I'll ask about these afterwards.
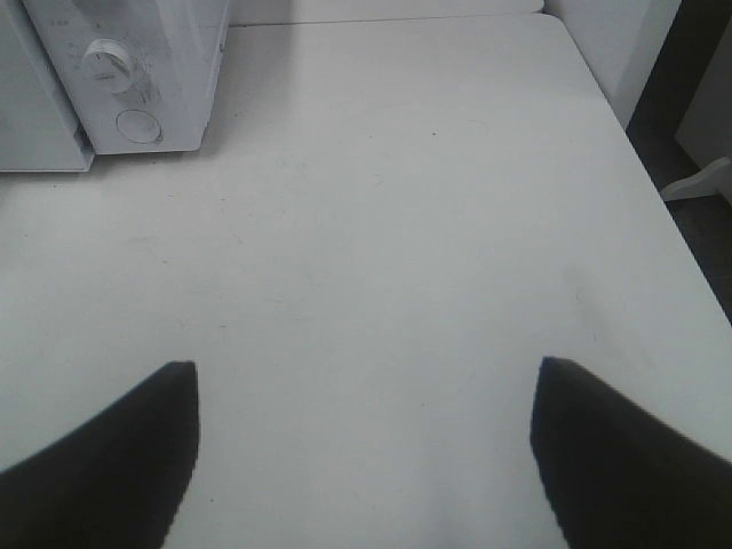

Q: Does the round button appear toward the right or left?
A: left
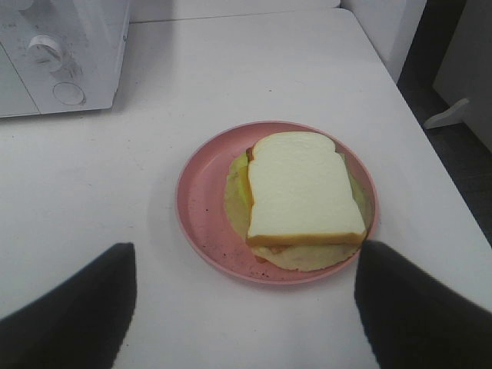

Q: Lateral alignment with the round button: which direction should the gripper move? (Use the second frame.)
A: left
